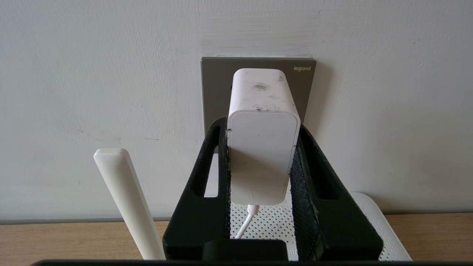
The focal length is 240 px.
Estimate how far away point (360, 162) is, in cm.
24.8
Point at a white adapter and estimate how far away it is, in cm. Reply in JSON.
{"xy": [263, 123], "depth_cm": 9.3}
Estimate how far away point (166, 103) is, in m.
0.204
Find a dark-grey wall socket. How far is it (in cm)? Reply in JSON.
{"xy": [220, 67], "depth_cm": 17.8}
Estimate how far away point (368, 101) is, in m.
0.208
